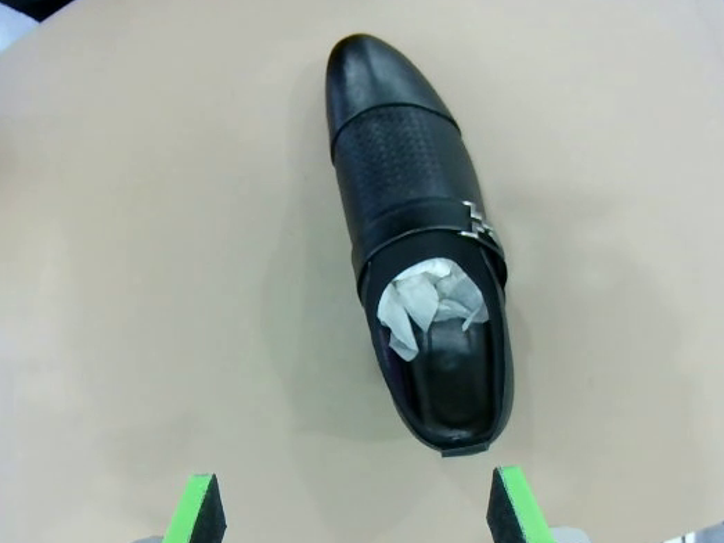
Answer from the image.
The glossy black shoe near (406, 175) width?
Roughly 3 inches.
